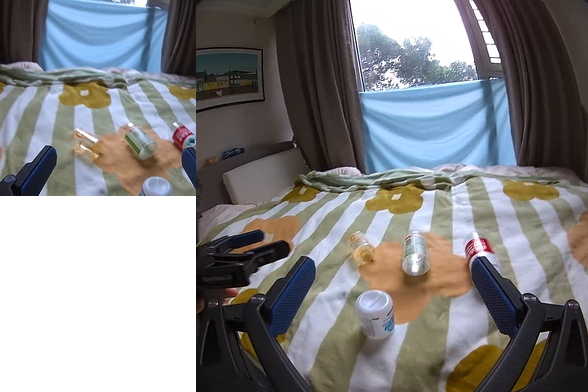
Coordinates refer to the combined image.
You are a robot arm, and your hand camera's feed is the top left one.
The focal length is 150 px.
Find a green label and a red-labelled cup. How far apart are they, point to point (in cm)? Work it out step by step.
Green label: pixel (141, 142), depth ≈ 38.5 cm
Red-labelled cup: pixel (187, 139), depth ≈ 40.6 cm
Gap across the image ≈ 14.4 cm
Depth gap = 40.6 - 38.5 = 2.1 cm
Straight-line distance = sqrt(gap across the image^2 + depth gap^2) = sqrt(14.4^2 + 2.1^2) = 14.6 cm
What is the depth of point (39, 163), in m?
0.078
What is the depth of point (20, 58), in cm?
85.3
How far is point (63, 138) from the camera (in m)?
0.430
